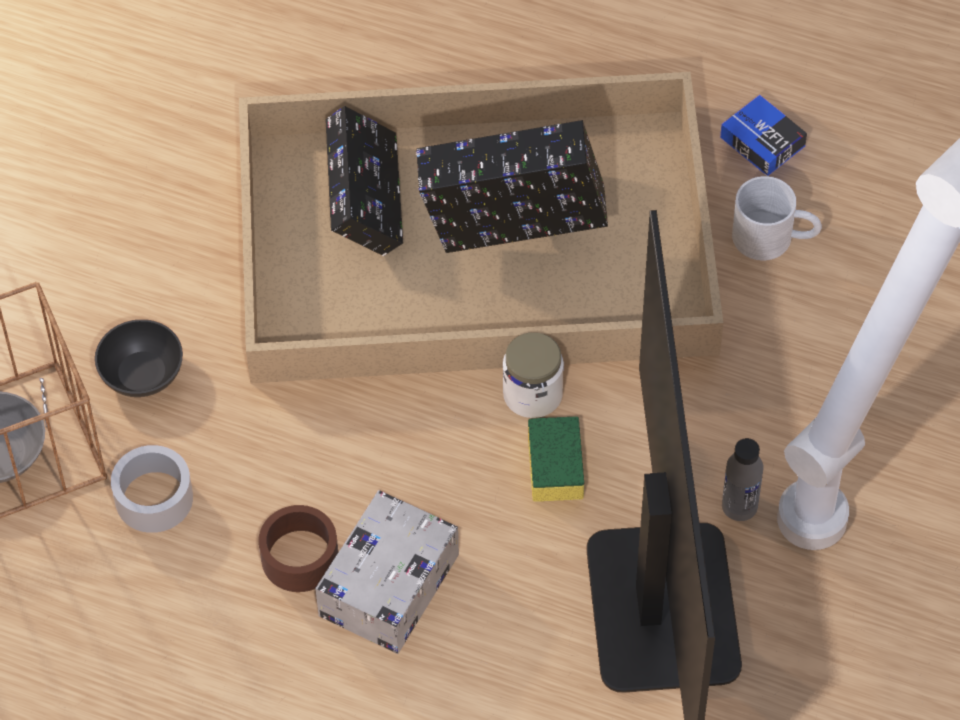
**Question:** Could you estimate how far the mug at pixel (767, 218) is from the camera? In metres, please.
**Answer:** 3.91 m

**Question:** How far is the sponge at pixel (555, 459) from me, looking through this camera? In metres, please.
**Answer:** 3.67 m

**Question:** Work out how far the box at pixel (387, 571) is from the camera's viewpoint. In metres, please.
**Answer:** 3.55 m

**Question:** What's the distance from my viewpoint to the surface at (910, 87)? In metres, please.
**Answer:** 4.03 m

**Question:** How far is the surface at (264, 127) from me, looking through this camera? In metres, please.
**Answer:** 3.98 m

